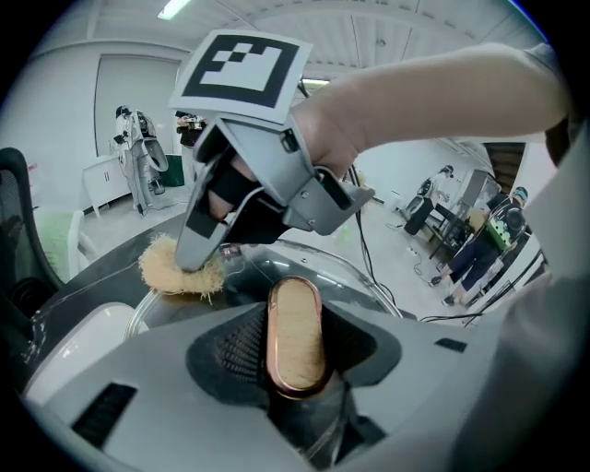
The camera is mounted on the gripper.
* **the spot at pixel (386, 237) depth value (feet):** 6.8
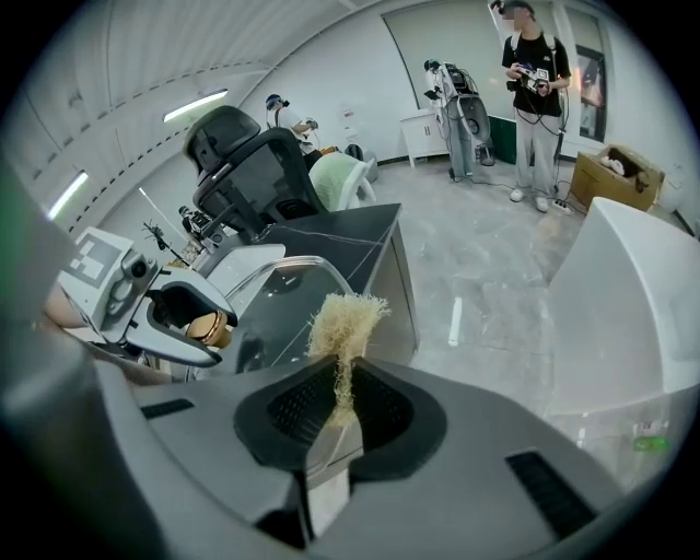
* **the tan fibre scrubber located at (347, 321) depth value (feet):** 0.4
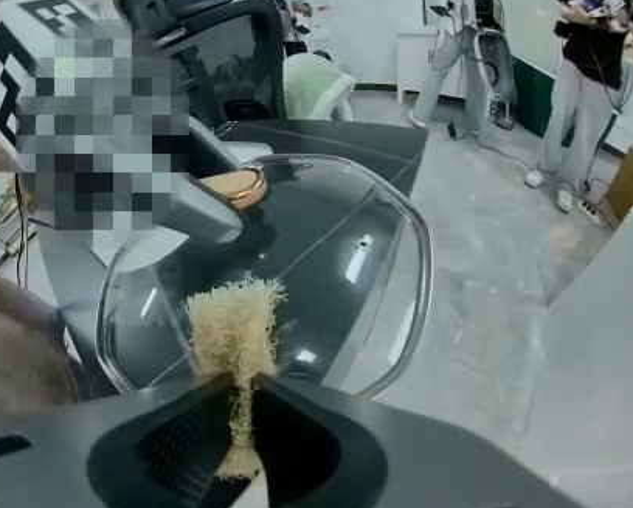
* **the spot at pixel (402, 215) depth value (feet):** 0.7
